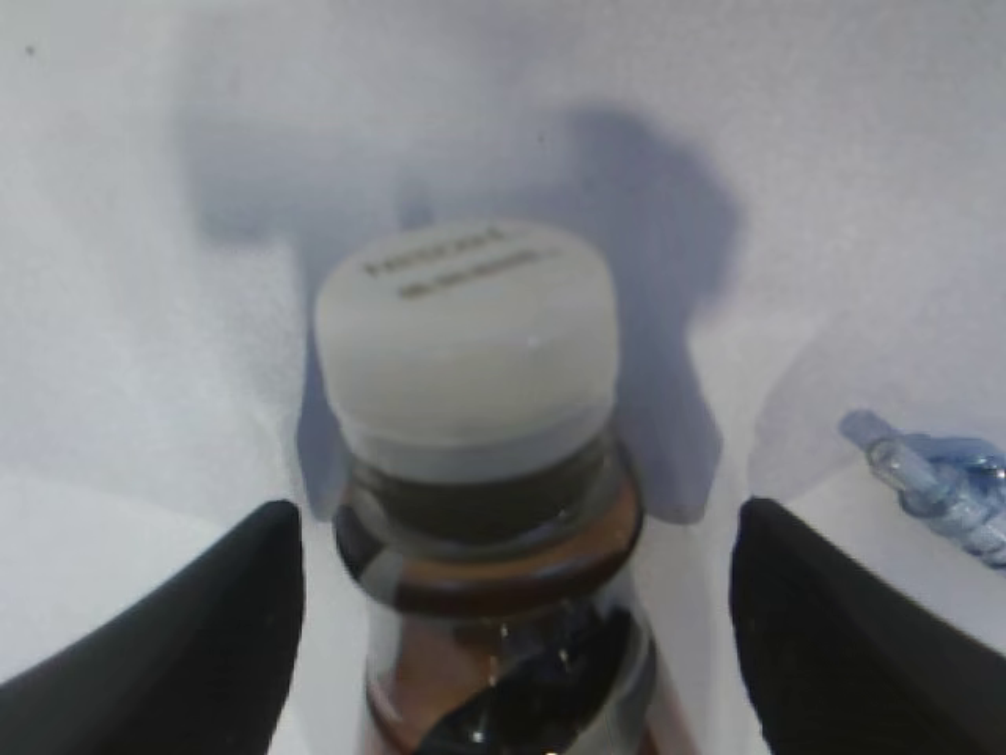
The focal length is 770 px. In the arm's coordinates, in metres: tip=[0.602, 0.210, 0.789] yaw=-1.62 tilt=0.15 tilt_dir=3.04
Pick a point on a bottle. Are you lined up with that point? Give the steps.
Bottle: pixel (491, 511)
Spot straight below the gripper: (518, 506)
Gap right in the picture: about -0.003 m
Gap up in the picture: about 0.034 m
Picture right, in the arm's axes = (cos(yaw), sin(yaw)) = (cos(-1.62), sin(-1.62)) = (-0.049, -0.999)
Picture up, in the arm's axes = (-sin(yaw), cos(yaw)) = (0.999, -0.049)
Move = gap right * picture right + gap up * picture up = -0.003 * (-0.049, -0.999) + 0.034 * (0.999, -0.049) = (0.034, 0.001) m
Target = tip + move = (0.602, 0.210) + (0.034, 0.001) = (0.636, 0.211) m
Length of the move = sqrt(0.034^2 + 0.001^2) = 0.034 m
Lined up (within 0.02 m)? 0.034 >= 0.02, so no
